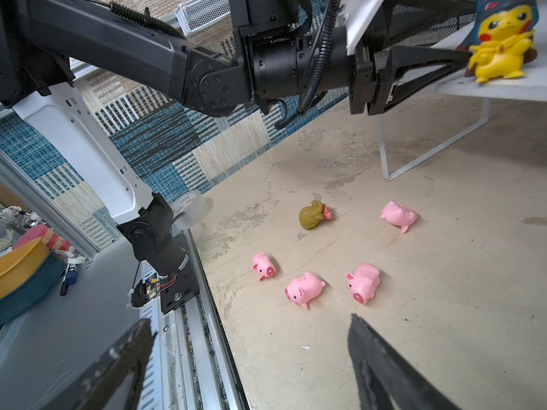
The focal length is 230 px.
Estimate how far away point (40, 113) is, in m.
0.291
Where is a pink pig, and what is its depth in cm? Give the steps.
Location: (305, 288)
Edge pixels: (294, 302), (314, 275)
Apparent size = √((314 − 294)² + (302 − 275)²) = 34 px
Physical size ≈ 4.1 cm
Depth = focal length × physical size / apparent size = 230 × 4.1 / 34 = 27.7 cm
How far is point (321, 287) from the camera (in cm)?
29.8
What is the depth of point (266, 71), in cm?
25.7
